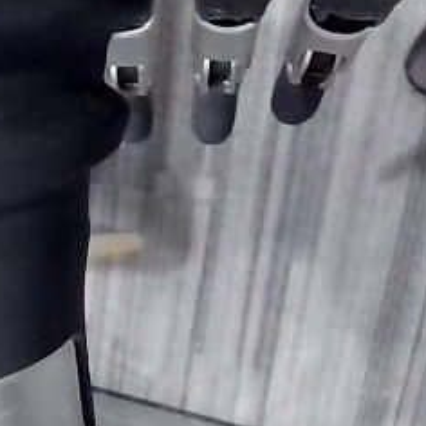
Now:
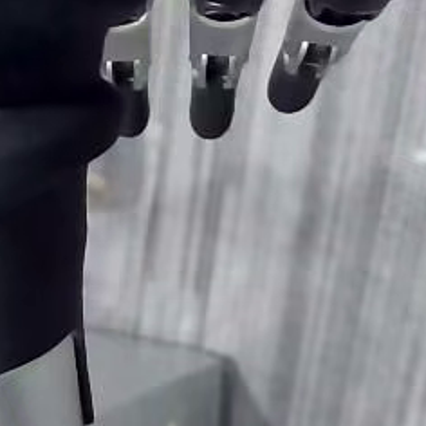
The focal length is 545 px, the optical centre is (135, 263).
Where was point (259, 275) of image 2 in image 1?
[333, 360]
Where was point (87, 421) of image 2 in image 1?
on the gripper
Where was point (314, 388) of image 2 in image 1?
out of view
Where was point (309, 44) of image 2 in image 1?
on the gripper
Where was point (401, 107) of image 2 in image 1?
out of view
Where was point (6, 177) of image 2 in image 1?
on the gripper
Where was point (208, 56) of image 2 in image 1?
on the gripper
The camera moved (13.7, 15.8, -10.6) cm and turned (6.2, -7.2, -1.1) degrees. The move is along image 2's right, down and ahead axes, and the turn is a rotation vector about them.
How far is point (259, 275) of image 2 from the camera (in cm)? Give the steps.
Match in image 1: (333, 360)
Lens distortion: small
Without the rotation = (333, 360) rotated by (-6.2, 7.2, 1.1) degrees = (419, 435)
Disparity in x = 419 - 259 = 160 px
Pixels from centre = 419 - 135 = 284 px
Depth = (focal length * move right - pixels from centre * move ahead) / disparity = (545 * 13.7 - 284 * (-10.6)) / 160 = (7466.5 - (-3010.4)) / 160 = 10476.9 / 160 = 65.5 cm
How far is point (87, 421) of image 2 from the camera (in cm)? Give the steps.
Match in image 1: it moves with the camera, so can't triangulate
Estimated depth: about 11.0 cm
